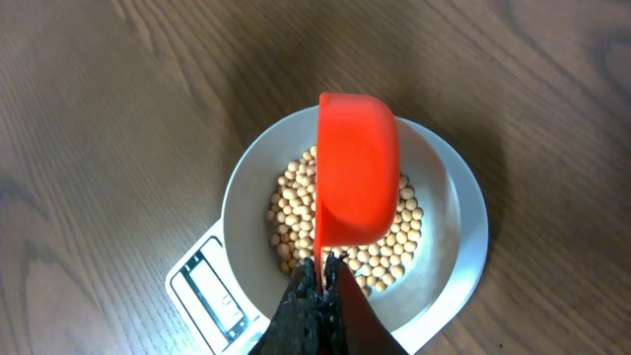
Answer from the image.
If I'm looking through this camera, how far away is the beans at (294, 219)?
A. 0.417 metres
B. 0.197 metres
B

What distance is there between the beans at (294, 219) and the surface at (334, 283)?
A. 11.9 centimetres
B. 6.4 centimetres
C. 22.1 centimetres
A

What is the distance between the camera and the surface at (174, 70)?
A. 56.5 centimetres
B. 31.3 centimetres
B

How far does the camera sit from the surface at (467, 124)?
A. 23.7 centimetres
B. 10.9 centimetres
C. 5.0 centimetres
A

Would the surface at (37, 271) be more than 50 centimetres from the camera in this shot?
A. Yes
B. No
B

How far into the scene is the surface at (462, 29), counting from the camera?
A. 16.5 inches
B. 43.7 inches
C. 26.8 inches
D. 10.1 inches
D

